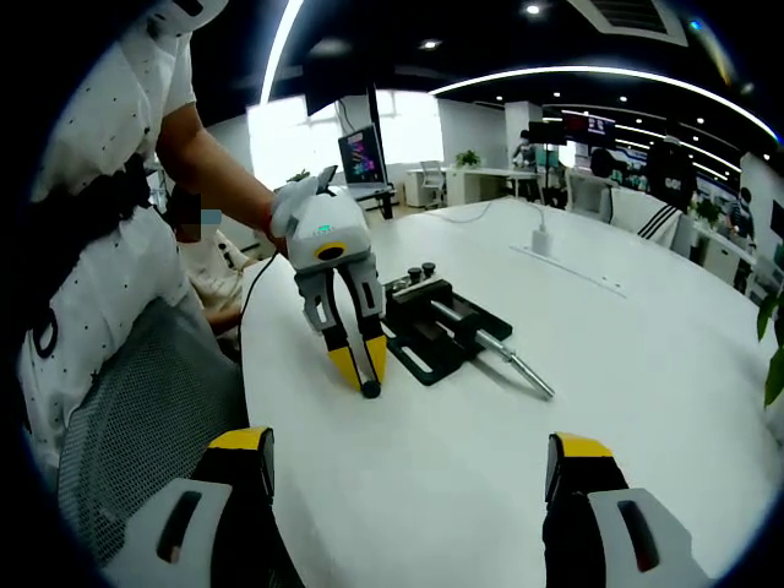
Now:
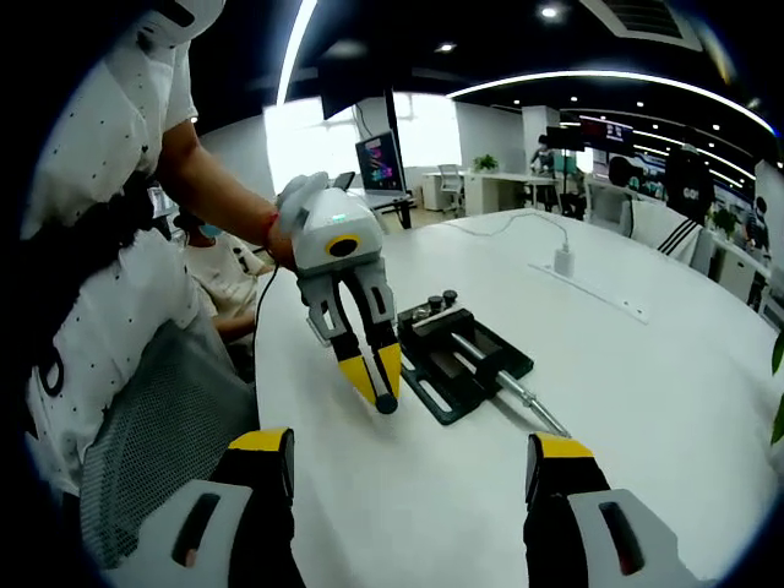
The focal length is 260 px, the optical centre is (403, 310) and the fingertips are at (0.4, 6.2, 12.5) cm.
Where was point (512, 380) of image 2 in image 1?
[491, 337]
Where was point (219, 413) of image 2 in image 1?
[206, 388]
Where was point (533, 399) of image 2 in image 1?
[513, 354]
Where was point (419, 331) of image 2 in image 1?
[399, 299]
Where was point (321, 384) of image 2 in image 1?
[311, 363]
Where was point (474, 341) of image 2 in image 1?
[452, 306]
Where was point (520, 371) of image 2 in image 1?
[499, 335]
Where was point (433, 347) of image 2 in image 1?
[415, 319]
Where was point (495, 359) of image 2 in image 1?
[474, 322]
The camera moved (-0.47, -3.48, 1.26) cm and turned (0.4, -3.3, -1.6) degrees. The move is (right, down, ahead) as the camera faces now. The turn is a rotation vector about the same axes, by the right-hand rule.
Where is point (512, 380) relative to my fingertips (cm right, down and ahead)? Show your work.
Match in image 1: (491, 337)
Lens distortion: too large to triangulate
Depth by eye: about 22.9 cm
Right of the camera: about 10.5 cm
Down from the camera: about 6.8 cm
Offset = (right, down, depth) - fingertips = (10.5, 6.8, 22.9) - (0.4, 6.2, 12.5) = (10.1, 0.6, 10.4) cm
Between the fingers? no
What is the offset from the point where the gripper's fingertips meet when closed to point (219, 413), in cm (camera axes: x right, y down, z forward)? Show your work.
Match in image 1: (206, 388)
Lens distortion: too large to triangulate
Depth by eye: about 23.0 cm
Right of the camera: about -21.5 cm
Down from the camera: about 12.1 cm
Offset = (right, down, depth) - fingertips = (-21.5, 12.1, 23.0) - (0.4, 6.2, 12.5) = (-21.9, 5.9, 10.5) cm
Between the fingers? no
